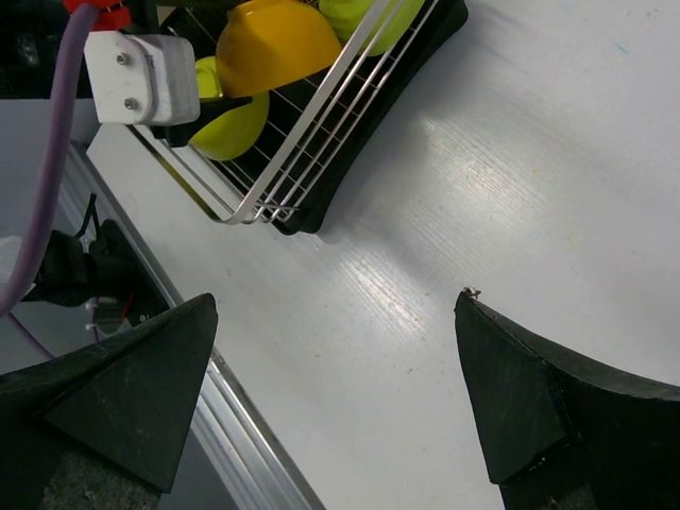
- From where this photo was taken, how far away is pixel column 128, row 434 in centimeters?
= 9.1
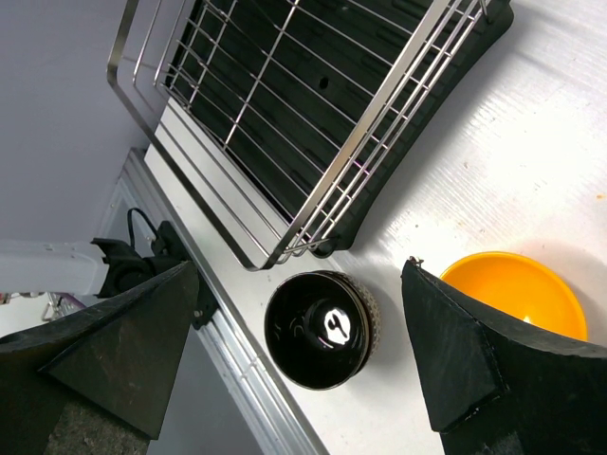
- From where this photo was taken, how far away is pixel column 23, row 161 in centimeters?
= 64.5
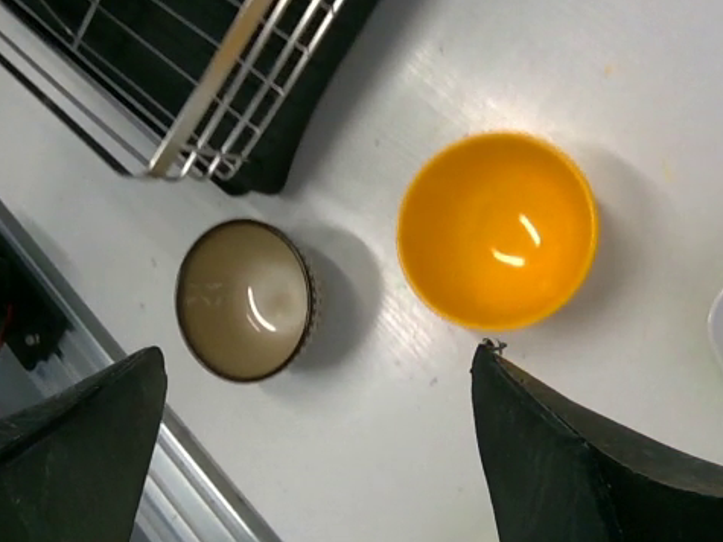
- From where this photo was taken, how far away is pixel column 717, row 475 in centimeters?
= 7.4
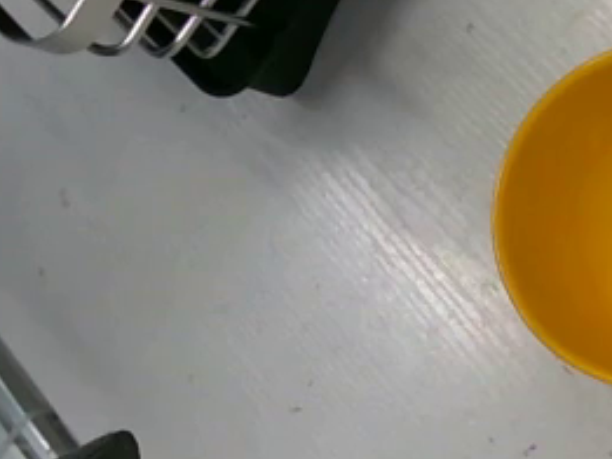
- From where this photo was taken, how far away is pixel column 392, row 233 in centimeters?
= 39.0
